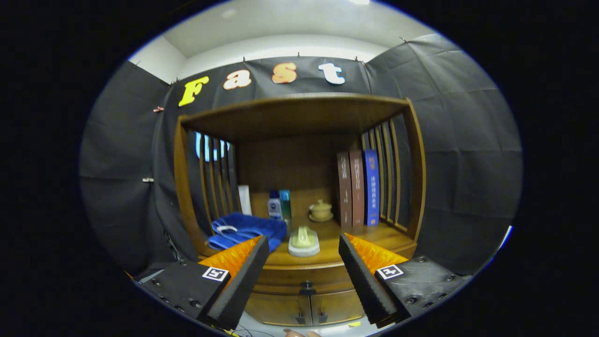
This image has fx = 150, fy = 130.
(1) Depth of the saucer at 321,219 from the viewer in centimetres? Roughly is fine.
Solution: 51 centimeters
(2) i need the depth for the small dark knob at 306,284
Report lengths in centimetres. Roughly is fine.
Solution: 23 centimeters
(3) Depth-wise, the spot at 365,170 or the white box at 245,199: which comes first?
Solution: the spot at 365,170
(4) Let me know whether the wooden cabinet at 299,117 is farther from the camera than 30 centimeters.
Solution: yes
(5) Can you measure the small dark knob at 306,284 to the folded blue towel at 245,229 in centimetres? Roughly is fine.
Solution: 21 centimeters
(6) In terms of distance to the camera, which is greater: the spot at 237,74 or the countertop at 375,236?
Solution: the spot at 237,74
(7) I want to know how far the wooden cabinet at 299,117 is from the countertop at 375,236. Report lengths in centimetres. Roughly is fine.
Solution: 41 centimeters
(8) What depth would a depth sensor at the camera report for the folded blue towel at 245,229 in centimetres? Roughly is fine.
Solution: 34 centimeters
